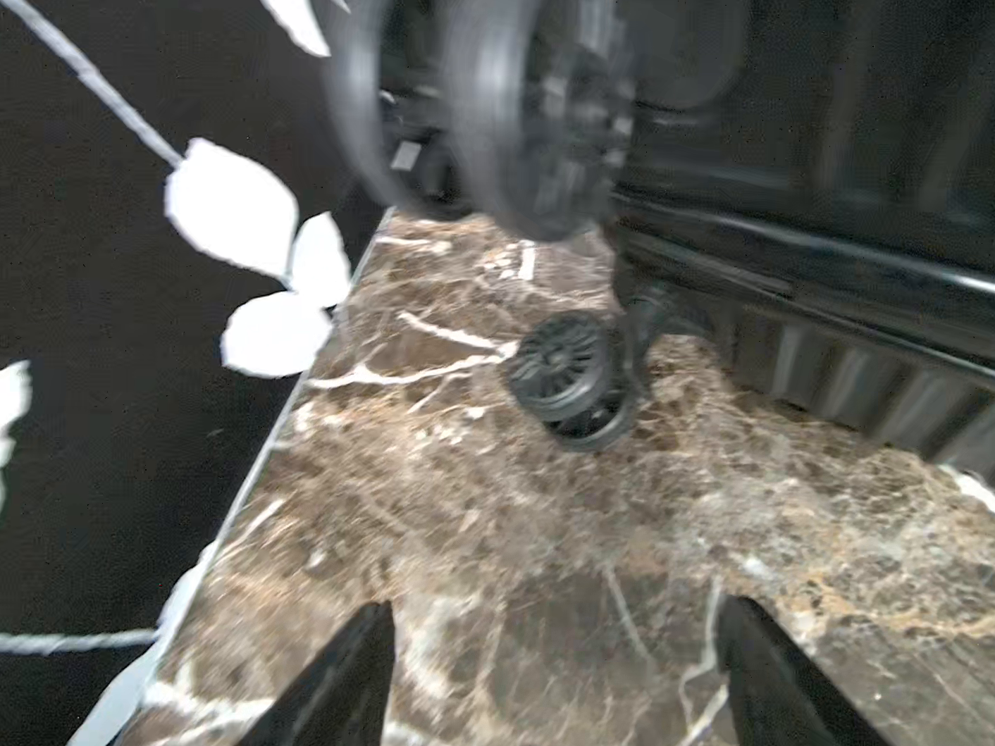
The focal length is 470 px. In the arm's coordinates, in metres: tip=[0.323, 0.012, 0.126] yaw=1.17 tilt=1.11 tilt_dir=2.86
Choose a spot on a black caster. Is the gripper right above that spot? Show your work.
Black caster: at (386, 91)
Spot straight below the gripper: (625, 669)
Offset right in the picture ≈ -0.023 m
Offset up in the picture ≈ 0.093 m
Picture right, in the arm's axes = (cos(yaw), sin(yaw)) = (cos(1.17), sin(1.17)) = (0.390, 0.921)
Picture up, in the arm's axes = (-sin(yaw), cos(yaw)) = (-0.921, 0.390)
Move = offset right × picture right + offset up × picture up = -0.023 × (0.390, 0.921) + 0.093 × (-0.921, 0.390) = (-0.095, 0.015) m
Goal = tip + move = (0.323, 0.012) + (-0.095, 0.015) = (0.228, 0.027) m
Length of the move = √((-0.095)² + 0.015²) = 0.096 m
Lined up (within 0.02 m)? 0.096 ≥ 0.02, so no
